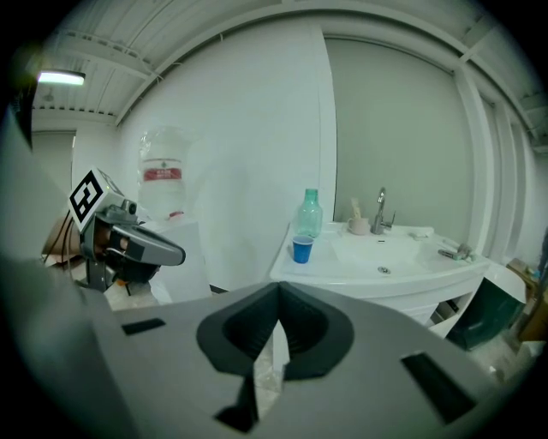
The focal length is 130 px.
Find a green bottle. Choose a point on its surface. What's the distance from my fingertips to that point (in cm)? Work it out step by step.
Where the fingertips would meet: pixel (269, 278), depth ~ 10.7 cm
Green bottle: pixel (311, 213), depth ~ 62.1 cm
Forward = object depth - fingertip depth = 62.1 - 10.7 = 51.4 cm
Right of the fingertips ~ 17.2 cm
Down from the fingertips ~ -7.7 cm
Straight-line distance = sqrt(forward**2 + right**2 + down**2) = sqrt(51.4**2 + 17.2**2 + (-7.7)**2) = 54.7 cm
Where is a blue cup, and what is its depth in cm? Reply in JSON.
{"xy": [301, 243], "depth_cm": 42.0}
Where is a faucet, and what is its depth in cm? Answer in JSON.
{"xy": [378, 227], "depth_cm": 61.4}
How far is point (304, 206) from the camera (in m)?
0.641
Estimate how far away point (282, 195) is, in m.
0.790
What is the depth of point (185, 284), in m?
0.592
